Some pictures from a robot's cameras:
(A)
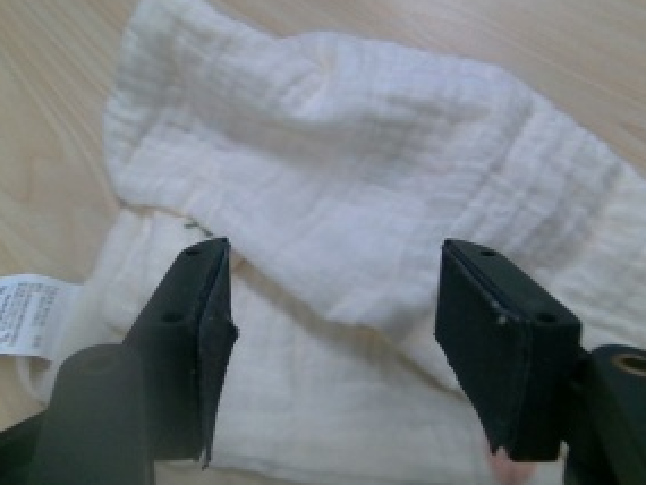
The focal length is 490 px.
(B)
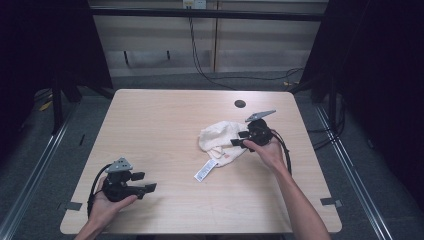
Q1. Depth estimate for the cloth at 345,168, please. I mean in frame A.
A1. about 17.4 cm

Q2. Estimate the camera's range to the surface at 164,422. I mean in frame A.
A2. about 7.0 cm

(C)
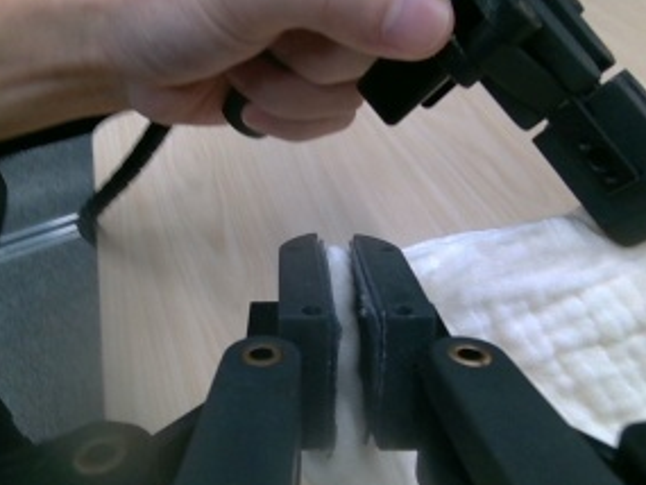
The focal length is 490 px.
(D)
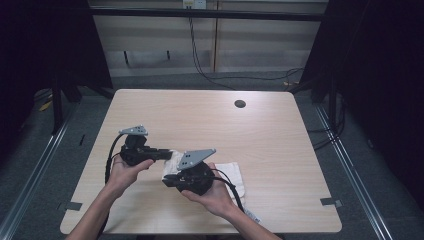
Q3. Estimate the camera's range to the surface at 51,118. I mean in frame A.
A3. about 21.7 cm

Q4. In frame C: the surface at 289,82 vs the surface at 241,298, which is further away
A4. the surface at 241,298

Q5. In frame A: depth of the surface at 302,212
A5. about 17.2 cm

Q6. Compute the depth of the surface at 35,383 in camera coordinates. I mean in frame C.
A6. about 96.4 cm

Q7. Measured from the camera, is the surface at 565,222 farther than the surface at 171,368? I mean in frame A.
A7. yes

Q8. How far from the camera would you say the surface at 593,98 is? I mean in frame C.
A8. about 13.3 cm

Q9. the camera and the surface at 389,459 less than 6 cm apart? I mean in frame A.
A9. no

